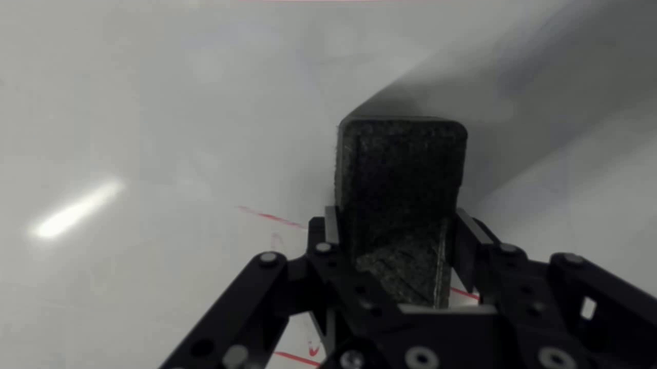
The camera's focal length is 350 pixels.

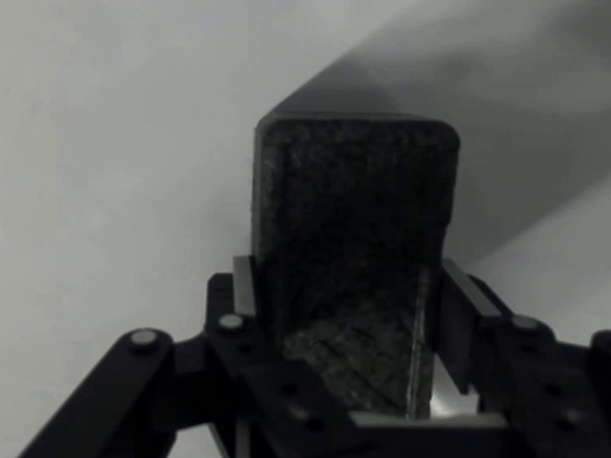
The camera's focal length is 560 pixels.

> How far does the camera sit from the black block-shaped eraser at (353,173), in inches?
I'd say 5.5 inches.
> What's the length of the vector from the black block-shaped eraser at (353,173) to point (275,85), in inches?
It's about 1.7 inches.
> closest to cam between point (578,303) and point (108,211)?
Point (108,211) is the nearer one.
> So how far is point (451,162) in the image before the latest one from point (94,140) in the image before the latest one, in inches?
5.7 inches or so.
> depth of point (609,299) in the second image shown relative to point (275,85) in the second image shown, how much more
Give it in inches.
My estimate is 1.9 inches.
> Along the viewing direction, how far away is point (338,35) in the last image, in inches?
Its depth is about 6.5 inches.
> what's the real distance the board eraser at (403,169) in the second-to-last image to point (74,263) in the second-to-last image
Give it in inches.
It comes to 6.0 inches.
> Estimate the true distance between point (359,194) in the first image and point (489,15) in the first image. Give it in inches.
That's roughly 4.3 inches.
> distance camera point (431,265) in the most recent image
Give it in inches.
Approximately 5.9 inches.
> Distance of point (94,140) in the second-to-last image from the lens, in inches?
It's about 5.7 inches away.
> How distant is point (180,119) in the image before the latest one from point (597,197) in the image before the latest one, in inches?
They're about 8.6 inches apart.
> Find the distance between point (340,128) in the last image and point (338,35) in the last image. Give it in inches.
About 1.7 inches, straight-line.
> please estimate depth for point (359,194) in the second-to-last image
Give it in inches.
It's 5.5 inches away.
